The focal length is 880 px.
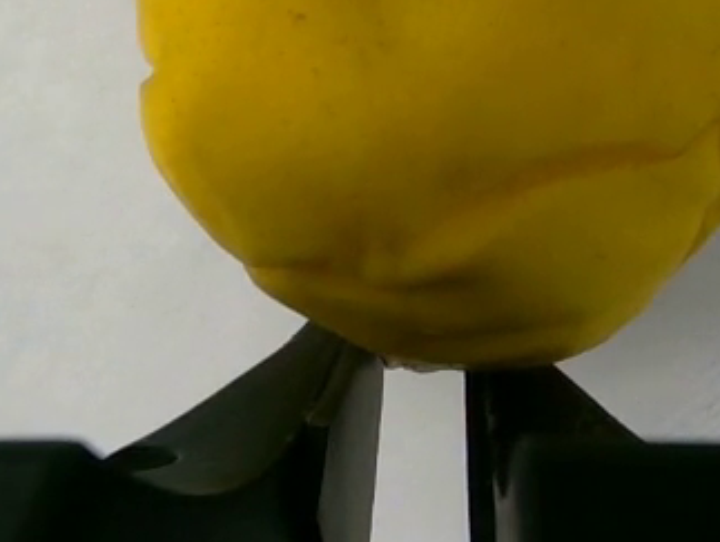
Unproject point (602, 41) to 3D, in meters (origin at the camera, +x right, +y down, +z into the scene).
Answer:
(0.023, -0.022, 0.080)

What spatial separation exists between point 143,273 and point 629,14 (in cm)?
12.9

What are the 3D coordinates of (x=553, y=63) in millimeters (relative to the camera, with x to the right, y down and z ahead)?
(18, -19, 80)

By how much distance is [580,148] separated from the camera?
83 millimetres

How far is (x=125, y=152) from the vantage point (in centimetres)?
16.5

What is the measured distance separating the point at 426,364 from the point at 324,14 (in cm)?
4.1

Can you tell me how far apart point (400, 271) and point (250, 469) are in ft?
0.086

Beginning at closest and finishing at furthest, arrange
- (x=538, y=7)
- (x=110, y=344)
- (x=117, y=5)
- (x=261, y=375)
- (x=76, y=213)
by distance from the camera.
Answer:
(x=538, y=7) < (x=261, y=375) < (x=117, y=5) < (x=76, y=213) < (x=110, y=344)

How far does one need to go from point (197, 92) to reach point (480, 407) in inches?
1.74

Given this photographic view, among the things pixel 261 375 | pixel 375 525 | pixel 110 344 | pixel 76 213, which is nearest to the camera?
pixel 261 375

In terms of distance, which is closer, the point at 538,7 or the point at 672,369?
the point at 538,7

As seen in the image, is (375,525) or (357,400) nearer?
(357,400)

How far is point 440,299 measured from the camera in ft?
0.297

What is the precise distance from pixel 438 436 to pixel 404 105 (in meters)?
0.139

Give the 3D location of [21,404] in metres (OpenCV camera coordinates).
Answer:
(-0.081, 0.032, 0.224)

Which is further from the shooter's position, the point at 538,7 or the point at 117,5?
the point at 117,5

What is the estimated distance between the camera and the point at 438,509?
0.750 ft

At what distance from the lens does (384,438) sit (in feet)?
0.694

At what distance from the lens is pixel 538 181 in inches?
3.28

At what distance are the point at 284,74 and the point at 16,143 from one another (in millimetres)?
101

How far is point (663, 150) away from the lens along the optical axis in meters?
0.085

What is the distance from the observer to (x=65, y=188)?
17.4 cm

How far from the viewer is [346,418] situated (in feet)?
0.309
